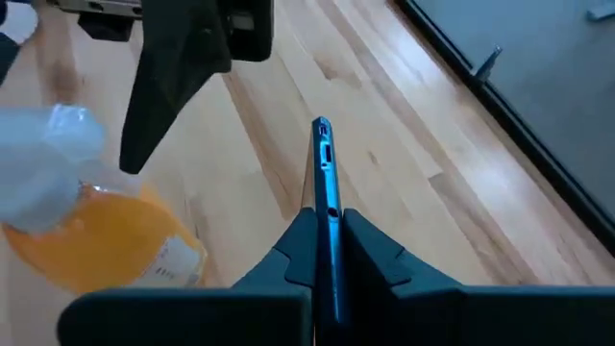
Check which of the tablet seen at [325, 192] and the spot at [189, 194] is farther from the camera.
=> the spot at [189, 194]
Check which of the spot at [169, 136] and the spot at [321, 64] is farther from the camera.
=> the spot at [321, 64]
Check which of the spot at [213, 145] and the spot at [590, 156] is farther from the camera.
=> the spot at [590, 156]
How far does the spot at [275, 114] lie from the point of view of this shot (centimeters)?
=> 42.5 centimeters
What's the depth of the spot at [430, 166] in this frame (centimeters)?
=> 40.5 centimeters
